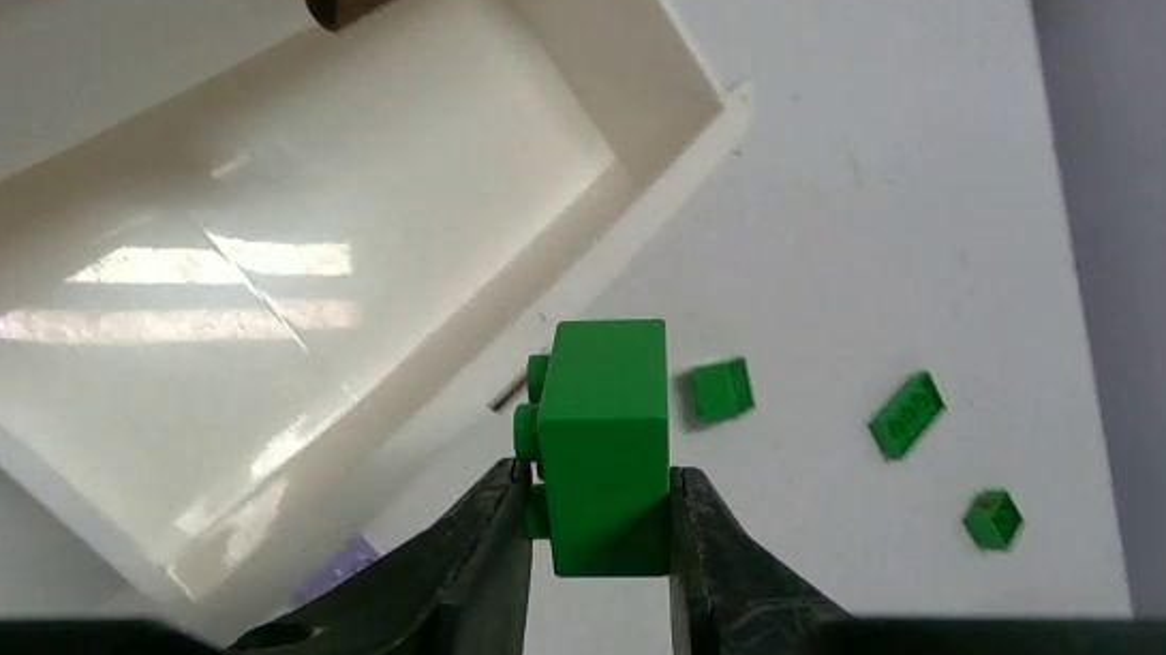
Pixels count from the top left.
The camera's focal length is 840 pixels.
Q: 5.5 centimeters wide hole, the green studded plastic brick pass or not
A: Yes.
Q: The green studded plastic brick, length end to end? Answer in a sentence.
A: The real-world length of the green studded plastic brick comes to approximately 4 centimeters.
Q: What depth does the camera see the green studded plastic brick at? Answer in a sentence.
A: The depth of the green studded plastic brick is 13 centimeters.
Q: Report the depth value at the pulled-out shallow white drawer. Answer in a sentence.
A: The depth at the pulled-out shallow white drawer is 29 centimeters.
